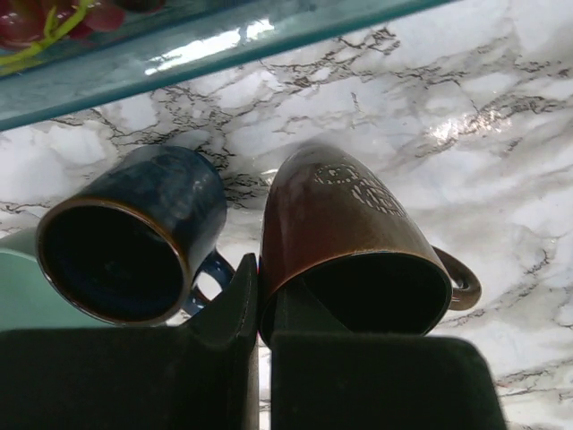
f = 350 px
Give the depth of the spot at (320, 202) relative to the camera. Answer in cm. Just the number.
12.3

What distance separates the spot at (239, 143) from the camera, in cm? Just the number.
19.1

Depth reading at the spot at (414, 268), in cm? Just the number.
13.7

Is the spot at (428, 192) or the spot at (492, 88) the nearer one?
spot at (492, 88)

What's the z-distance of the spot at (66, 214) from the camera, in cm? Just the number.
13.2

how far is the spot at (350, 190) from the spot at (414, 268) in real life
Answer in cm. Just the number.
4.1

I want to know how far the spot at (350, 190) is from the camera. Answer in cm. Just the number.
12.7

